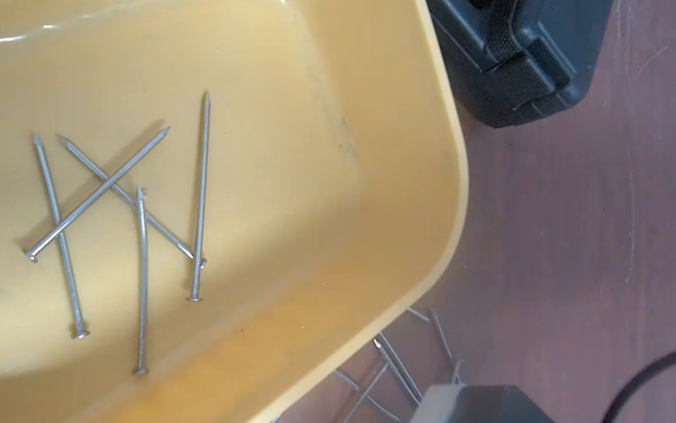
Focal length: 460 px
Question: Which is closer to where the photo was taken from, the surface at (446,21) or the surface at (12,281)?
Answer: the surface at (12,281)

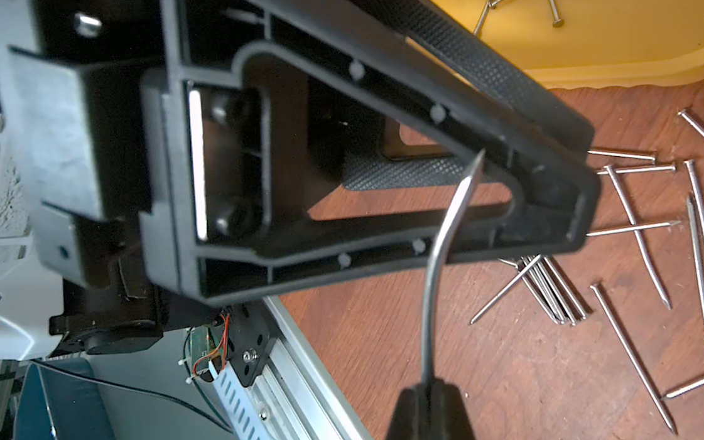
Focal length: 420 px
Question: Which is closer to where the photo was taken from, the surface at (176,53) or the surface at (657,307)?
Answer: the surface at (176,53)

